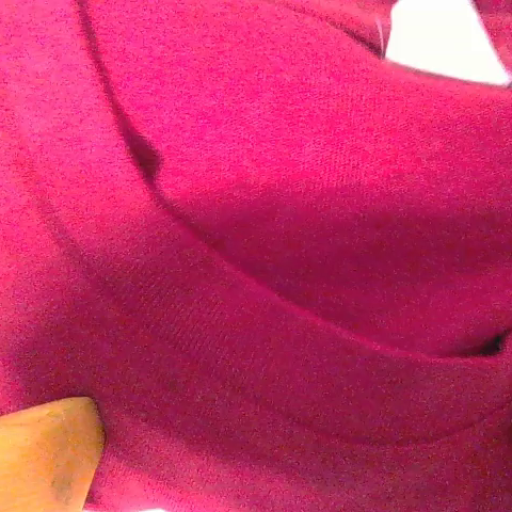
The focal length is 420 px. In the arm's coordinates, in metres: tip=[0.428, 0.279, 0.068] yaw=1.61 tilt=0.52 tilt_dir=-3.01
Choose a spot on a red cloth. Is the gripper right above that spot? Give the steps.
Red cloth: pixel (306, 256)
Spot straight below the gripper: (309, 414)
Gap right in the image ≈ 0.001 m
Gap up in the image ≈ 0.035 m
Image right, in the arm's axes = (cos(yaw), sin(yaw)) = (cos(1.61), sin(1.61)) = (-0.039, 0.999)
Image up, in the arm's axes = (-sin(yaw), cos(yaw)) = (-0.999, -0.039)
Move = gap right × image right + gap up × image up = 0.001 × (-0.039, 0.999) + 0.035 × (-0.999, -0.039) = (-0.035, 0.000) m
Target = tip + move = (0.428, 0.279) + (-0.035, 0.000) = (0.393, 0.279) m
Length of the move = √((-0.035)² + 0.000²) = 0.035 m
Lined up (within 0.02 m)? 0.035 ≥ 0.02, so no
